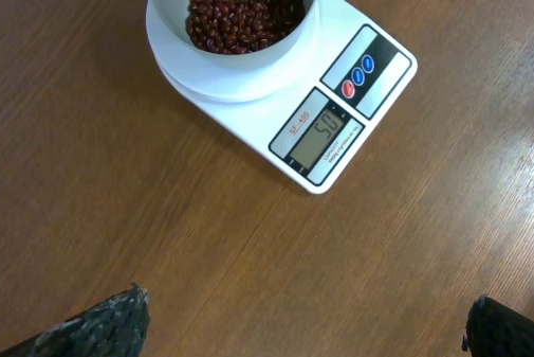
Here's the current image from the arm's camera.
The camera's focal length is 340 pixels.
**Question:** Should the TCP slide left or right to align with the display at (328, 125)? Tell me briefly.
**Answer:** From the hand's current position, the display at (328, 125) is to the right.

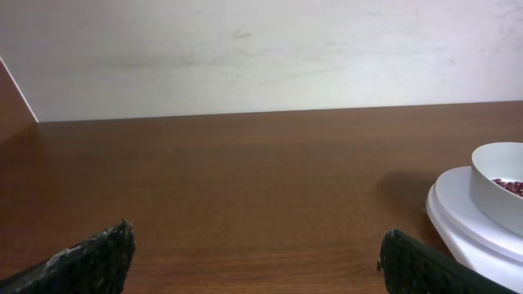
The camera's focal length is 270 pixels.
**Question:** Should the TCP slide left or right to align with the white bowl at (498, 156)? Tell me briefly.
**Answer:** From the hand's current position, the white bowl at (498, 156) is to the right.

